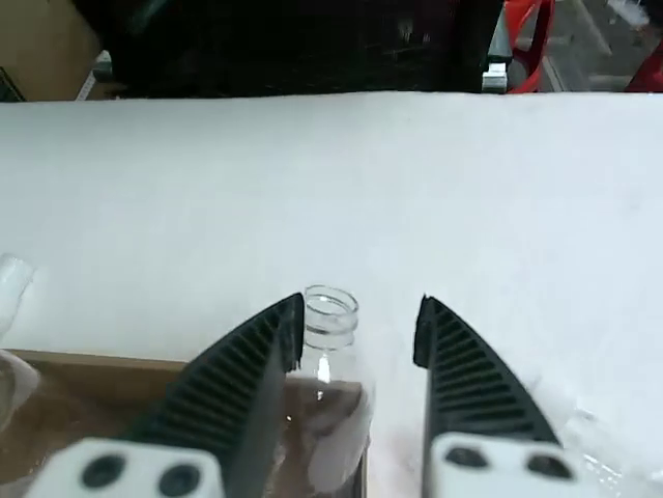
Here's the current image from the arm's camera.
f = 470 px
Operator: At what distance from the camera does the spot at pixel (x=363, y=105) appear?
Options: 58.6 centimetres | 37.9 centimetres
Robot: 37.9 centimetres
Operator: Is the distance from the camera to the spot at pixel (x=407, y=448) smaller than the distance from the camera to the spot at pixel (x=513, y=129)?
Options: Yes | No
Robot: Yes
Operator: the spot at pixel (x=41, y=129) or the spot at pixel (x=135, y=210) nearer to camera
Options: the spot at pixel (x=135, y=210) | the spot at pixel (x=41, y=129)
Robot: the spot at pixel (x=135, y=210)
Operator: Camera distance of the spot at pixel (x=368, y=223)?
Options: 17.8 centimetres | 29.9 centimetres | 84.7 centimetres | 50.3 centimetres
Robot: 29.9 centimetres
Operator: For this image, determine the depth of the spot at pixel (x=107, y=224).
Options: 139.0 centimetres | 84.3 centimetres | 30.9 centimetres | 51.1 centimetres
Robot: 30.9 centimetres
